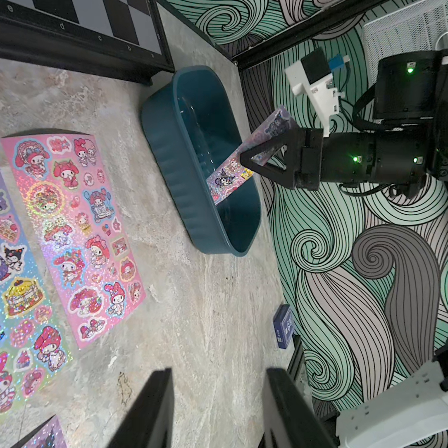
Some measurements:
Looking down from my wrist, is the shallow dark teal plastic tub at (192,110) off to my left? (yes/no)
=> yes
would 20 centimeters of forward travel leave the gripper short of the shallow dark teal plastic tub
(yes/no)
=> yes
Which way in the onboard image, up or down, gets the tool pointing at the shallow dark teal plastic tub?
=> In the picture, up.
